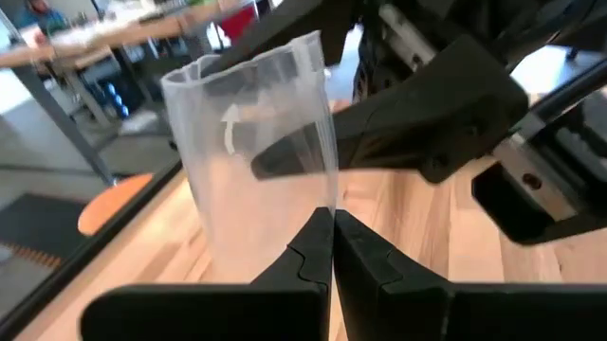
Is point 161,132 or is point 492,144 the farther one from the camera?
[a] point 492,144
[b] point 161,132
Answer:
[b] point 161,132
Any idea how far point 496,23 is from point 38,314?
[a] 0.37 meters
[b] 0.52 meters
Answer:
[b] 0.52 meters
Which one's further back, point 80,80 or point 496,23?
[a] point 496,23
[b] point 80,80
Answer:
[b] point 80,80
